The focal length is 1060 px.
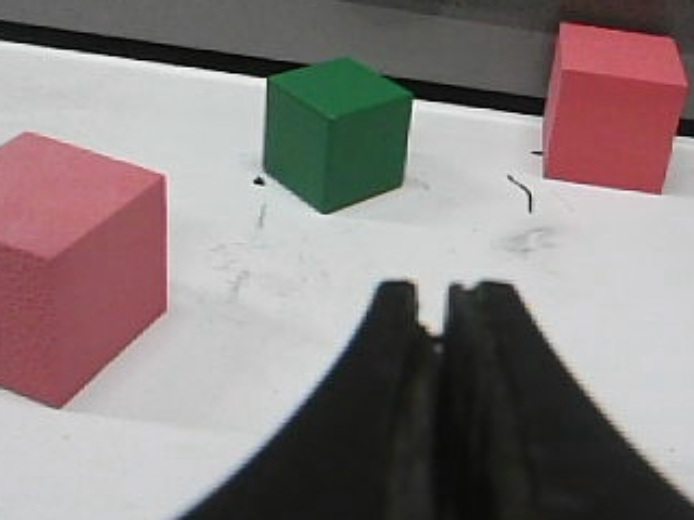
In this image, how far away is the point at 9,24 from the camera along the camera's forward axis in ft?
1.977

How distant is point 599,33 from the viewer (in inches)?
20.37

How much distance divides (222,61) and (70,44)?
0.277ft

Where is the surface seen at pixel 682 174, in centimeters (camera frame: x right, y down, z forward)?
(17.0, -4.2, 52.6)

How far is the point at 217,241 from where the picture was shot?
17.70 inches

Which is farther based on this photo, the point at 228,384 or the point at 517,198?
the point at 517,198

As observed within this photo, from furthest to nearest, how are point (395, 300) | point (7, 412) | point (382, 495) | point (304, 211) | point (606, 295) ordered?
1. point (304, 211)
2. point (606, 295)
3. point (7, 412)
4. point (395, 300)
5. point (382, 495)

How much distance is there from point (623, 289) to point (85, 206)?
0.218 m

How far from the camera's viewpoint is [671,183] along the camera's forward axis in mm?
517

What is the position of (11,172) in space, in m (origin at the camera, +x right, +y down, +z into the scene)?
(-0.111, -0.030, 0.370)

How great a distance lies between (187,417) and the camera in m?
0.366

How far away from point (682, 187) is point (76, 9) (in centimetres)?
33.8

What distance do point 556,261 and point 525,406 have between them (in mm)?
371

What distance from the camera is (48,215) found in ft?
1.148

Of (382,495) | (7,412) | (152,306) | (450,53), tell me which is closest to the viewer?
(382,495)

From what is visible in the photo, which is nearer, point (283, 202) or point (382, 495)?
point (382, 495)

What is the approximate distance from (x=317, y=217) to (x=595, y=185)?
5.54 inches

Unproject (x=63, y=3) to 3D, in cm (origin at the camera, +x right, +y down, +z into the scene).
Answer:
(-15.4, -14.1, 58.9)

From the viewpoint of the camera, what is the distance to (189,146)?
51.2 centimetres

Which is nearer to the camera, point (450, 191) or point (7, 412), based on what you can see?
point (7, 412)

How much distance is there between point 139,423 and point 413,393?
0.271 m

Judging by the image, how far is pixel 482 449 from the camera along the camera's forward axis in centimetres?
9.4

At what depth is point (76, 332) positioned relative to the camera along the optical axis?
358 mm
